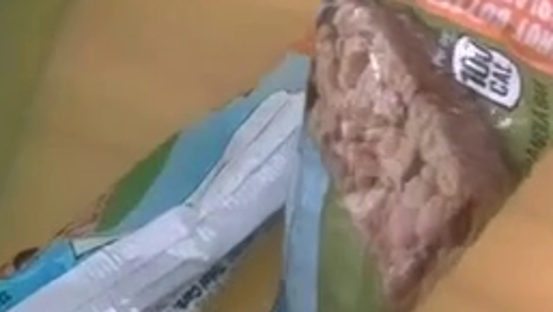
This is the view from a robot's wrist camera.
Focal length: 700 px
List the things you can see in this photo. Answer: Two wrapped snack bars, a yellowish-tan surface
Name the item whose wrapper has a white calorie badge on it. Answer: A wrapped granola bar
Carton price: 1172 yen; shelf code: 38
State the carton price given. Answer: The carton price is 1172 yen.
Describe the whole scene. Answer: Two wrapped snack bars lie on a yellowish-tan surface in a slightly blurry close-up. One shows the front of its green and orange wrapper with a picture of a granola bar, while the other shows a pale seam along its blue and green wrapper.
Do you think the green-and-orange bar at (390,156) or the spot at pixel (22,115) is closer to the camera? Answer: The green-and-orange bar at (390,156)
